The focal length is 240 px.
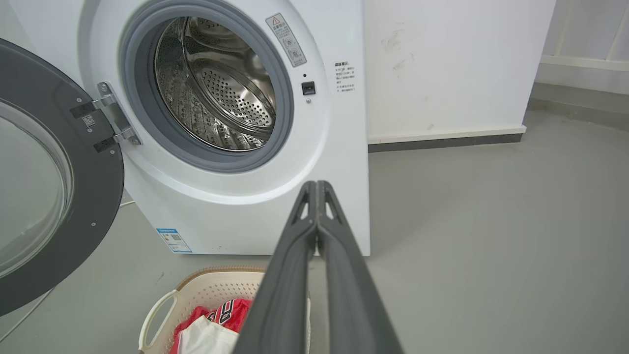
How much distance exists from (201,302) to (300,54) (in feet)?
1.890

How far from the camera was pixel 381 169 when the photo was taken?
1.014 metres

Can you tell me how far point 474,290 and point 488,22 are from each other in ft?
2.752

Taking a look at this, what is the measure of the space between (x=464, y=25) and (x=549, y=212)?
65.8 centimetres

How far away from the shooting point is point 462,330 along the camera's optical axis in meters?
0.501

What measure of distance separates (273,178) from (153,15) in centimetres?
36.1

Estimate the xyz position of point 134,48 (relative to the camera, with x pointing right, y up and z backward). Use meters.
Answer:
(-0.321, 0.229, -0.431)

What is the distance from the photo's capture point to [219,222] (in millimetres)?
645

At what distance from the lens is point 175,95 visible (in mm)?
741

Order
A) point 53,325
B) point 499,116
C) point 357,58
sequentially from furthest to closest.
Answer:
point 499,116
point 53,325
point 357,58

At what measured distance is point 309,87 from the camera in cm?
42.4

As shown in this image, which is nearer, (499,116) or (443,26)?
(443,26)

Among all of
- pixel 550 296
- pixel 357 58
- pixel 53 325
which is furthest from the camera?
pixel 53 325

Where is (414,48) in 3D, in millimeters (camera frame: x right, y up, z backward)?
(372, 450, -861)

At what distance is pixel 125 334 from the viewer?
1.989ft

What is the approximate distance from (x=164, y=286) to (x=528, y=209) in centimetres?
113.0

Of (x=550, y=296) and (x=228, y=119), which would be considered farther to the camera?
(x=228, y=119)

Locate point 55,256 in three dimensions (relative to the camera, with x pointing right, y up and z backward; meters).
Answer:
(-0.483, -0.156, -0.434)

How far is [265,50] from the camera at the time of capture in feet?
1.306

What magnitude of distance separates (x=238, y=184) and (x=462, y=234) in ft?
2.110

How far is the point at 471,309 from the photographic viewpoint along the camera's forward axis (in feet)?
1.741

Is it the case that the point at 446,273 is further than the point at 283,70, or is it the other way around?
the point at 446,273

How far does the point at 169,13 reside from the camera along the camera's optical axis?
0.388m
